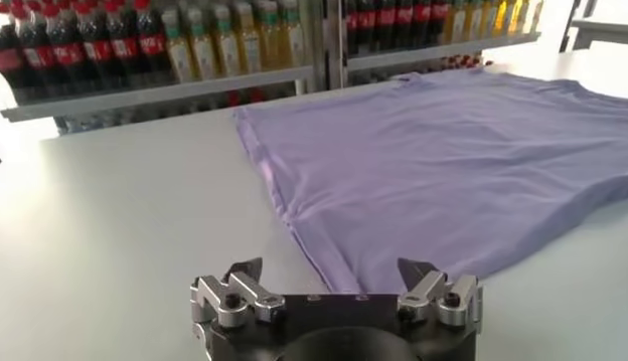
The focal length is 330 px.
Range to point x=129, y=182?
38.1 cm
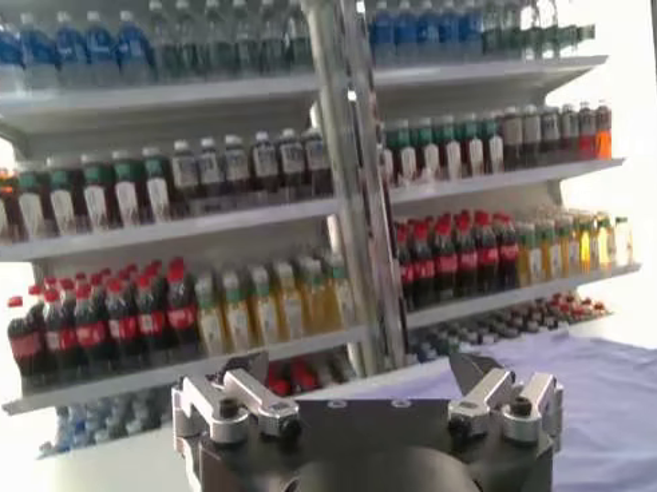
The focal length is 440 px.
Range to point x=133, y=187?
67.8 cm
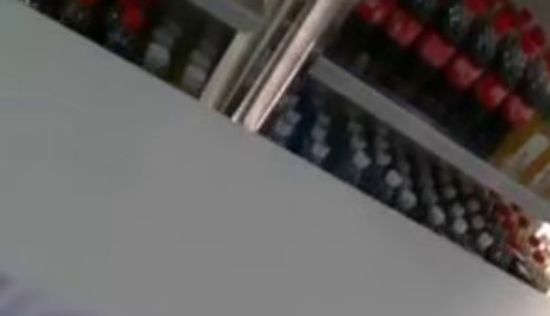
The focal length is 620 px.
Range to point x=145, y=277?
36.7 cm
